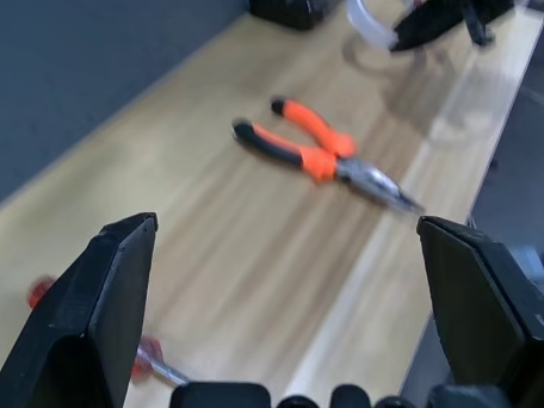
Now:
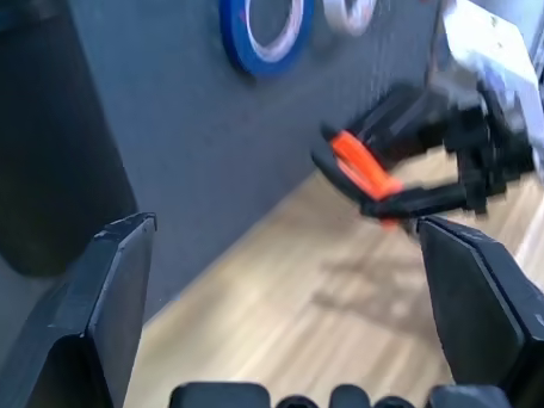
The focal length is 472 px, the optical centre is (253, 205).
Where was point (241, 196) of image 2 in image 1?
[132, 40]
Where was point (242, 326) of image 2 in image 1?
[137, 188]
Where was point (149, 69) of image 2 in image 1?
out of view
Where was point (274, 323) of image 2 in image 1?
[175, 184]
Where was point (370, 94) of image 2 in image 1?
out of view
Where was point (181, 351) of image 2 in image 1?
[62, 217]
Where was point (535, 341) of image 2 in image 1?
on the gripper
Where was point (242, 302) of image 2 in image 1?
[137, 163]
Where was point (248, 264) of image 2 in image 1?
[146, 124]
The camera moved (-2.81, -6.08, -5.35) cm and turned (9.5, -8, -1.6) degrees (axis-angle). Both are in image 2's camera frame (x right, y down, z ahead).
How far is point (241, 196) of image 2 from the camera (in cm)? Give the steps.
Match in image 1: (132, 40)
Lens distortion: small
Corrected for the turn = (132, 40) rotated by (-9.5, 8, 1.6) degrees = (207, 125)
Disparity in y = 125 − 196 = -71 px
Pixels from centre = 125 − 205 = -80 px
Depth = (focal length × move down − pixels from centre × move ahead) / disparity = (472 × (-6.08) − (-80) × (-5.35)) / (-71) = (-2869.76 − 428) / (-71) = -3297.76 / (-71) = 46.4 cm
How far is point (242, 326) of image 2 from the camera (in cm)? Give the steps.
Match in image 1: (137, 188)
Lens distortion: small
Corrected for the turn = (137, 188) rotated by (-9.5, 8, 1.6) degrees = (204, 264)
Disparity in y = 264 − 326 = -62 px
Pixels from centre = 264 − 205 = 59 px
Depth = (focal length × move down − pixels from centre × move ahead) / disparity = (472 × (-6.08) − 59 × (-5.35)) / (-62) = (-2869.76 − (-315.65)) / (-62) = -2554.11 / (-62) = 41.2 cm
